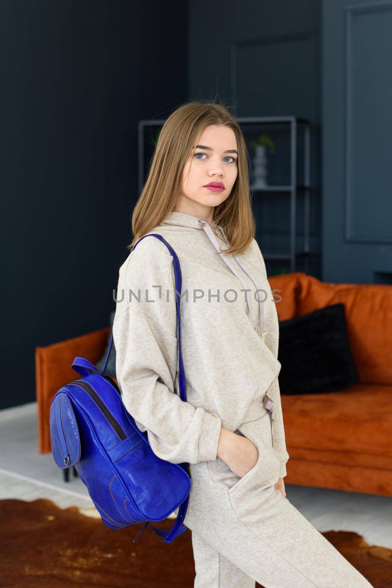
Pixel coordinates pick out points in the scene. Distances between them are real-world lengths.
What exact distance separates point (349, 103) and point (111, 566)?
9.78 ft

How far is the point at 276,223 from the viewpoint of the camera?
4766mm

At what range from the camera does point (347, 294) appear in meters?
3.02

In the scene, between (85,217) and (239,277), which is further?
(85,217)

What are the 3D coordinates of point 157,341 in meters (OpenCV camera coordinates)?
(-0.07, 0.08, 1.11)

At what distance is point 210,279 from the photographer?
1.13 m

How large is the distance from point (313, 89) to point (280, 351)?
253cm

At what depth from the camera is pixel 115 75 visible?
4441mm

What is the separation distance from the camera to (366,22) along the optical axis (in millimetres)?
3854

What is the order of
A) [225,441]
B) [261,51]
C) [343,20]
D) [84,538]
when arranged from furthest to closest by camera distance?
[261,51] → [343,20] → [84,538] → [225,441]

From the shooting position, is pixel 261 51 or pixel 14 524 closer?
pixel 14 524

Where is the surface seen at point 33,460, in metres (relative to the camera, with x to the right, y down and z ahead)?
(-0.79, 0.80, 3.17)

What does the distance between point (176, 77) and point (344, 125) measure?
1.57 meters

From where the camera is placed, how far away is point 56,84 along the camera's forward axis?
4.00 meters

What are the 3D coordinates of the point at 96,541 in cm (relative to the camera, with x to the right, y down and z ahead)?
(-34, 85, 227)

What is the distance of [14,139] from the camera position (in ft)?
12.4

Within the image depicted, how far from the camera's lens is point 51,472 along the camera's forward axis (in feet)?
9.78

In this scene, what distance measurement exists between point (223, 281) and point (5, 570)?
1.46 metres

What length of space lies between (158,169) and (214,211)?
0.17 meters

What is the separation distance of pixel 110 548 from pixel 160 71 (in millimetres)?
3612

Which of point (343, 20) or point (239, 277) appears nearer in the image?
point (239, 277)

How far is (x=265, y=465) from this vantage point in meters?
1.12

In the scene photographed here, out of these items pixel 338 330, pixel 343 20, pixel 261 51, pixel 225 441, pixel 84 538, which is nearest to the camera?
pixel 225 441
